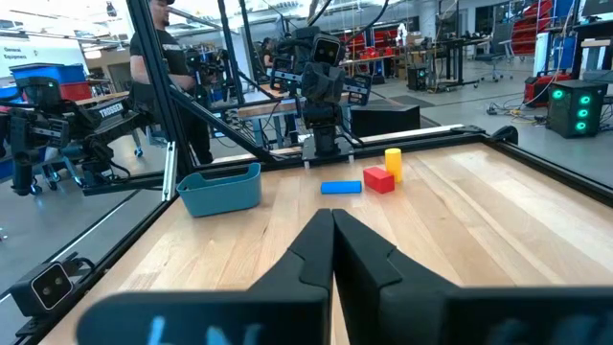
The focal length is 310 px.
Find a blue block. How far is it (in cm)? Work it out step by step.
Location: (335, 187)
Opposite edges: (321, 188), (361, 186)
Size in pixels = √((361 − 321)² + (188 − 186)²) = 40 px
Real size ≈ 7.6 cm
Distance from the camera = focal length × real size / size in pixels = 310 × 7.6 / 40 = 58.9 cm
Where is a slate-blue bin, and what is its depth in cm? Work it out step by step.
Location: (217, 195)
Opposite edges: (182, 197), (261, 184)
Size in pixels = √((261 − 182)² + (197 − 184)²) = 80 px
Real size ≈ 14.1 cm
Distance from the camera = focal length × real size / size in pixels = 310 × 14.1 / 80 = 54.6 cm
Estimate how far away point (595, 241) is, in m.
0.357
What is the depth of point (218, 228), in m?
0.523
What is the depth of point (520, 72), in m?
5.221
